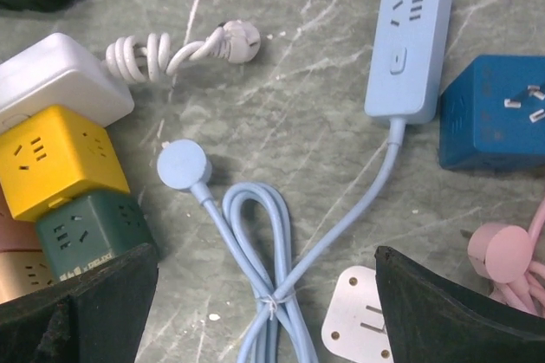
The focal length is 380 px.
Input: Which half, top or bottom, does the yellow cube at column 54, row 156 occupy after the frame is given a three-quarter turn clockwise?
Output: bottom
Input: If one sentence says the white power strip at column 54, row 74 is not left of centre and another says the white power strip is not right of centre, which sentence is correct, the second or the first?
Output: the second
